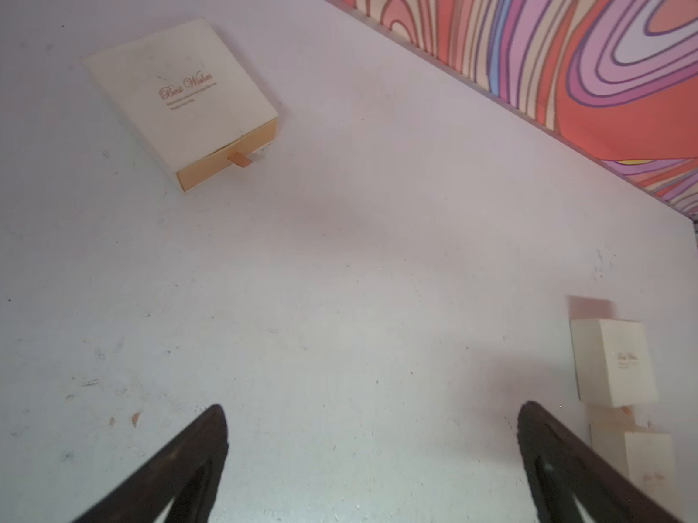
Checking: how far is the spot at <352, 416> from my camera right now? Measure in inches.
Looks like 9.7 inches.
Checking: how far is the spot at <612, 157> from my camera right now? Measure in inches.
Looks like 18.2 inches.
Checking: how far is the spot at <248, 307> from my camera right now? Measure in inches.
Looks like 9.3 inches.
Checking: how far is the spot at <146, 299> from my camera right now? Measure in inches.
Looks like 8.5 inches.
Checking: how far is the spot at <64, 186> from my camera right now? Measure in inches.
Looks like 8.4 inches.
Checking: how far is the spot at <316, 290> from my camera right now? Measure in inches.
Looks like 10.1 inches.
